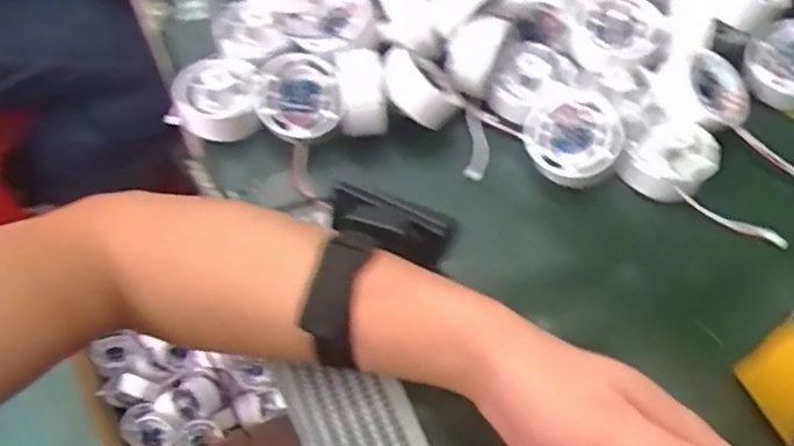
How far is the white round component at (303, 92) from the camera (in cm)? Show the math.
Edges: (298, 52), (298, 141)
True size ≈ 5.9 cm
Size in pixels = 141 − 52 = 89 px
Focal length ≈ 700 px
Depth = focal length × true size / size in pixels = 700 × 5.9 / 89 = 46.4 cm
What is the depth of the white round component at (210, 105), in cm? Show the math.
Edges: (171, 100), (254, 100)
True size ≈ 5.6 cm
Size in pixels = 254 − 171 = 83 px
Depth = focal length × true size / size in pixels = 700 × 5.6 / 83 = 47.2 cm
